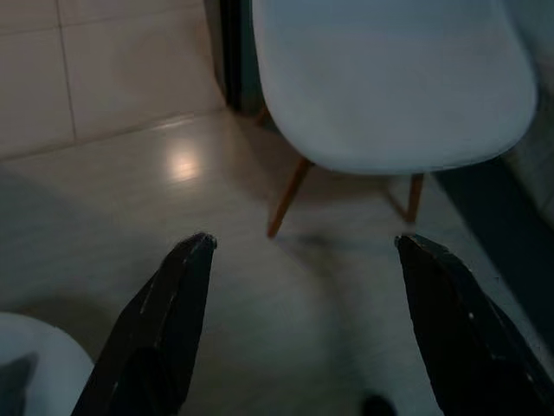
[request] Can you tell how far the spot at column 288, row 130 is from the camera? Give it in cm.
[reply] 51.6cm
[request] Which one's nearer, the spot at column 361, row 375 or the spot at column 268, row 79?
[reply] the spot at column 268, row 79
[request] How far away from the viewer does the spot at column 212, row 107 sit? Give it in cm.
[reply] 110.1cm
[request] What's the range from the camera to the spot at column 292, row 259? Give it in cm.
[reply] 89.2cm
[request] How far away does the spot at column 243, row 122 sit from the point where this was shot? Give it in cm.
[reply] 108.2cm
